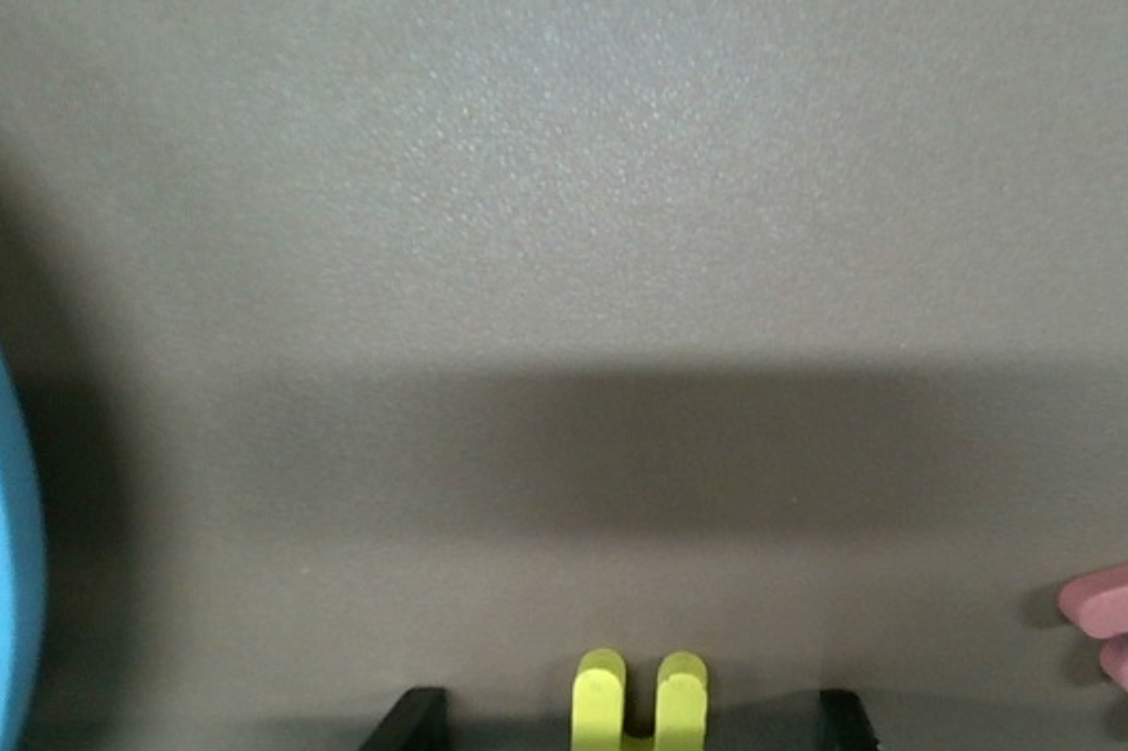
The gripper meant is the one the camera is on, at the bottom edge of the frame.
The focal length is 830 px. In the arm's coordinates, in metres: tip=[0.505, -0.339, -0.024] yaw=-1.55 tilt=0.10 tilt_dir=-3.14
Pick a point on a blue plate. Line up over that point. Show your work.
Blue plate: pixel (20, 539)
Spot straight below the gripper: (629, 723)
Error right in the image ≈ -0.081 m
Error up in the image ≈ 0.055 m
Image right, in the arm's axes = (cos(yaw), sin(yaw)) = (cos(-1.55), sin(-1.55)) = (0.021, -1.000)
Image up, in the arm's axes = (-sin(yaw), cos(yaw)) = (1.000, 0.021)
Move = error right * image right + error up * image up = -0.081 * (0.021, -1.000) + 0.055 * (1.000, 0.021) = (0.053, 0.082) m
Goal = tip + move = (0.505, -0.339) + (0.053, 0.082) = (0.558, -0.257) m
Distance to move = sqrt(0.053^2 + 0.082^2) = 0.098 m
Lined up before moving (within 0.02 m)? 0.098 >= 0.02, so no
